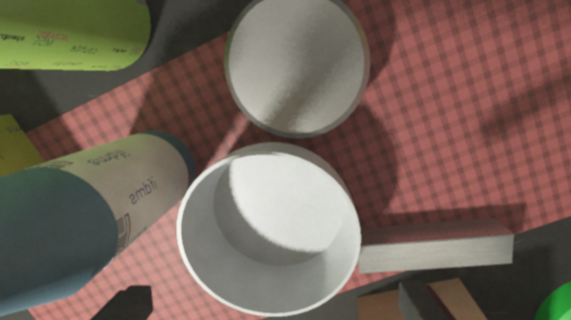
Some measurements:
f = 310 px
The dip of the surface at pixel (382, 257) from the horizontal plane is 0°.
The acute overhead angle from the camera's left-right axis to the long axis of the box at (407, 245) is 7°.
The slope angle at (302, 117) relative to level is 0°.
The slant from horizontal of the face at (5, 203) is 63°.
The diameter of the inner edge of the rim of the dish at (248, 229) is 11 centimeters.
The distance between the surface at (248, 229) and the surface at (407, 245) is 12 centimeters.
